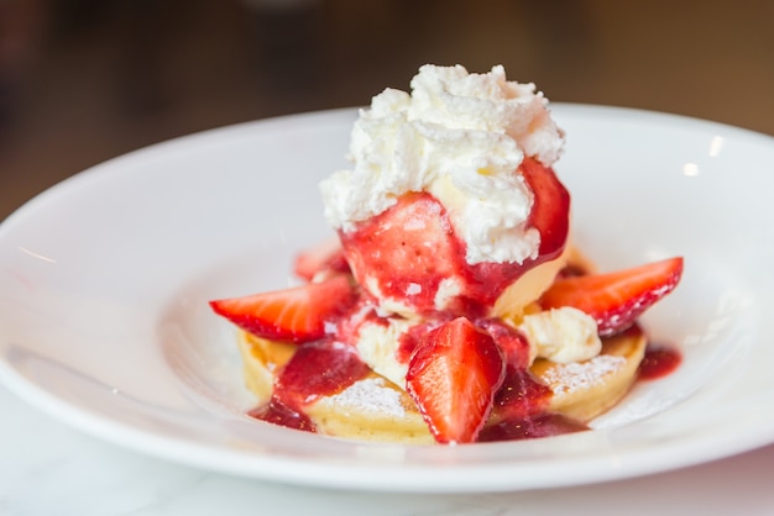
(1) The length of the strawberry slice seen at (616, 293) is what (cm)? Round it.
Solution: About 4 cm
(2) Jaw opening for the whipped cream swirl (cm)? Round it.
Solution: About 6 cm
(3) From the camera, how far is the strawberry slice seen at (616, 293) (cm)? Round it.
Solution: About 41 cm
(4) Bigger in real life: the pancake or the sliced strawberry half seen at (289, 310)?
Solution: The pancake
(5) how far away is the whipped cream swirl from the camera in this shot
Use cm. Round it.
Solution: About 38 cm
